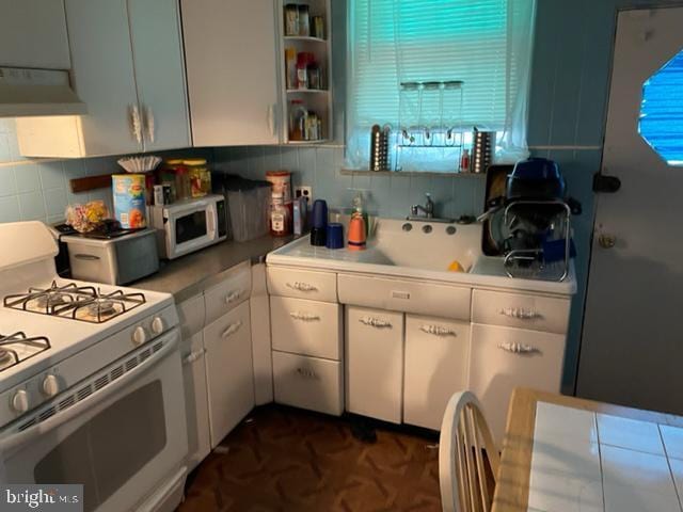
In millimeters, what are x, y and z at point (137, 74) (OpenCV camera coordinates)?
(-768, -684, 2033)

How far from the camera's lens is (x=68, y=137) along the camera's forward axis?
6.08 ft

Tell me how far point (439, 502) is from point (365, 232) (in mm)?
1217

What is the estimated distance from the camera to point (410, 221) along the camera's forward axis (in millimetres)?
2627

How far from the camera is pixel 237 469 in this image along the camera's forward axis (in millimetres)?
2217

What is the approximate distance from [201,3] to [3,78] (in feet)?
3.21

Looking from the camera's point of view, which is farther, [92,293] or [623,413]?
[92,293]

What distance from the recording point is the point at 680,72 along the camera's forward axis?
2164mm

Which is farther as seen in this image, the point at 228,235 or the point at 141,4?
the point at 228,235

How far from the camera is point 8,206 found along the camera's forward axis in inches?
75.2

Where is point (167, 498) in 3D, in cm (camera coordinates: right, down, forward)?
(-60, 84, 186)

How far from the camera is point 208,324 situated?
6.93 feet

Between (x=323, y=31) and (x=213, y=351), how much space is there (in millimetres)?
1559

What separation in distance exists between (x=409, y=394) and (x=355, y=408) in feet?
0.92

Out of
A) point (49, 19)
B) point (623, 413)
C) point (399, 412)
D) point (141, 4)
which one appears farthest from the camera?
point (399, 412)

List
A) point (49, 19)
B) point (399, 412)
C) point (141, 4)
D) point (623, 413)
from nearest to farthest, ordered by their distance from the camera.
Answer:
point (623, 413), point (49, 19), point (141, 4), point (399, 412)

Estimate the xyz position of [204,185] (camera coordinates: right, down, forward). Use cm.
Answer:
(-63, -33, 250)

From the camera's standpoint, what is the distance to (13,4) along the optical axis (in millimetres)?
1555

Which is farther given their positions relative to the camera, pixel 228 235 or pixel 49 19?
pixel 228 235

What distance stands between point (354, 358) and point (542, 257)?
35.6 inches

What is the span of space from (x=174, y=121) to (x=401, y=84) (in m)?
1.03

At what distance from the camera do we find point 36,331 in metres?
1.54

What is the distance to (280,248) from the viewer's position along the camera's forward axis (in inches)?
96.8
